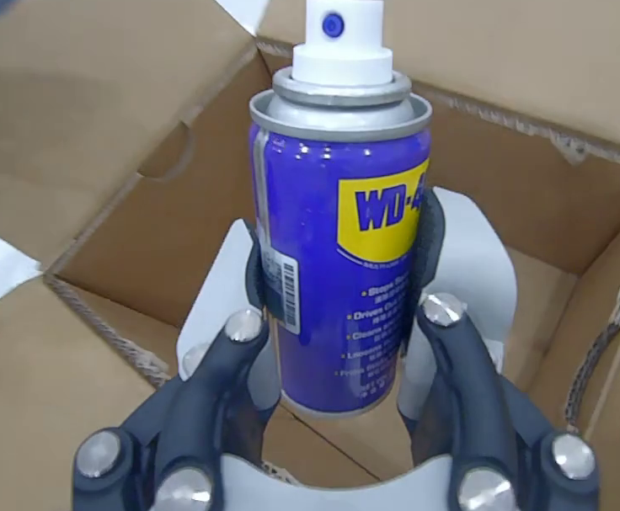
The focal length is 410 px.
### Roughly how far is the spot at pixel (249, 90) from the spot at pixel (7, 353) in the actual scene?
23.0 centimetres.

### Roughly how far is the spot at pixel (182, 210) from the spot at pixel (269, 53) in the actual scene?
14.4 centimetres.

### Roughly how far is the spot at pixel (1, 291) from the spot at pixel (533, 212) in the actual scene?
56.6 centimetres.

